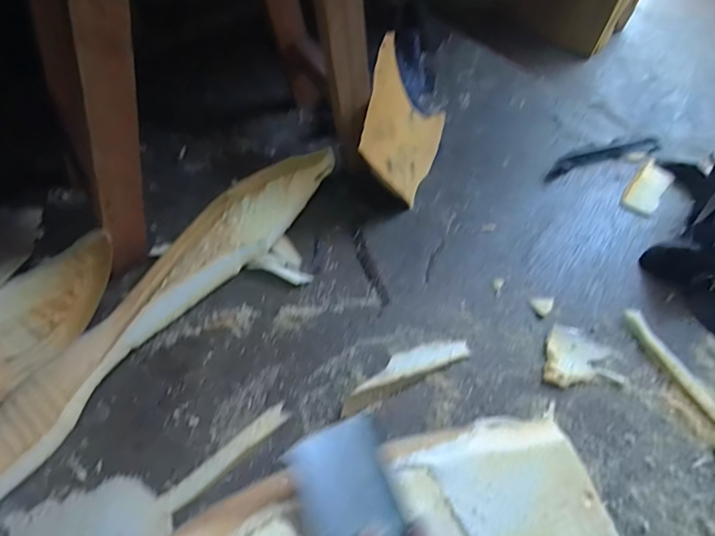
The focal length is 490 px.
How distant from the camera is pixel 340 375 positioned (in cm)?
64.3

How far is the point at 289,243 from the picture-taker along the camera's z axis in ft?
2.477

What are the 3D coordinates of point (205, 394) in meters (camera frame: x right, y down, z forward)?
(-0.192, 0.160, 0.622)

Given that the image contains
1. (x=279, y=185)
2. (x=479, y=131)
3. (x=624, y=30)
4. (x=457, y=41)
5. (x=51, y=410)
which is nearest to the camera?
(x=51, y=410)

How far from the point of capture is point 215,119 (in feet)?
2.896

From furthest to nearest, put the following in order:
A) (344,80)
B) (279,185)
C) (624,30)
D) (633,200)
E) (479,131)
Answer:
1. (624,30)
2. (479,131)
3. (633,200)
4. (279,185)
5. (344,80)

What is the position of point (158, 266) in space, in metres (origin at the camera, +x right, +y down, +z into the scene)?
(-0.280, -0.001, 0.693)

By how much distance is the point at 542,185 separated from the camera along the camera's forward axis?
866 millimetres

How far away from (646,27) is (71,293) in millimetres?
1627

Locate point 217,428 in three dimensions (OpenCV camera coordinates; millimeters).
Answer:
(-170, 195, 597)

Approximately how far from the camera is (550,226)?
2.676ft

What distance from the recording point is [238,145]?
86.3 cm

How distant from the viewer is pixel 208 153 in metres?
0.844

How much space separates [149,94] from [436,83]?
21.47 inches

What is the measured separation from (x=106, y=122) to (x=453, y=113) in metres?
0.651

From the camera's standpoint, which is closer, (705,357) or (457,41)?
(705,357)

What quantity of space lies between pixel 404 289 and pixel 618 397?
1.040 feet

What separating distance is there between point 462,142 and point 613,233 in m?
0.309

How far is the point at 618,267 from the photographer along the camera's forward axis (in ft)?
2.529

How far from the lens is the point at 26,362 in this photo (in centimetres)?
61.4

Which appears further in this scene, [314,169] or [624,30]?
[624,30]

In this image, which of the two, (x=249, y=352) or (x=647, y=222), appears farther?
(x=647, y=222)

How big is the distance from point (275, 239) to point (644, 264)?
22.57 inches
